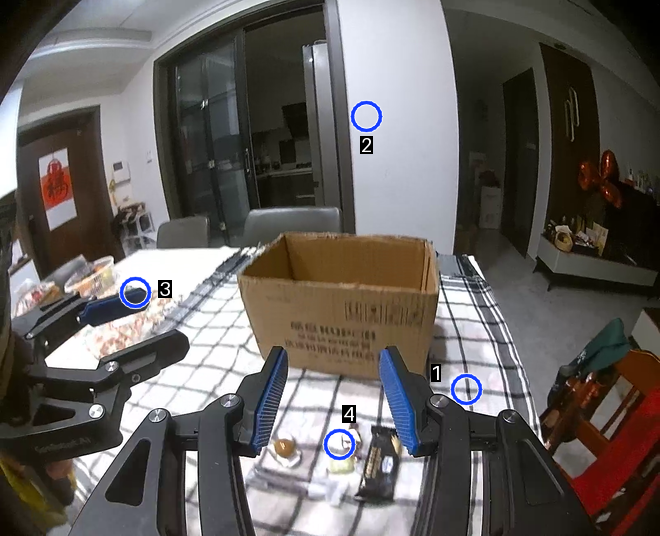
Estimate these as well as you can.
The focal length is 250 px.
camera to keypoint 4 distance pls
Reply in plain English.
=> About 9.7 inches from the camera.
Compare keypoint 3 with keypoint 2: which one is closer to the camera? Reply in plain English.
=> That would be keypoint 3.
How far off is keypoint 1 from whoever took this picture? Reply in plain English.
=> That's 11.3 inches.
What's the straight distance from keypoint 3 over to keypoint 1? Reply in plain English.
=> Approximately 14.9 inches.
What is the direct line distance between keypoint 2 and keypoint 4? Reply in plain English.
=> That's roughly 55.4 inches.
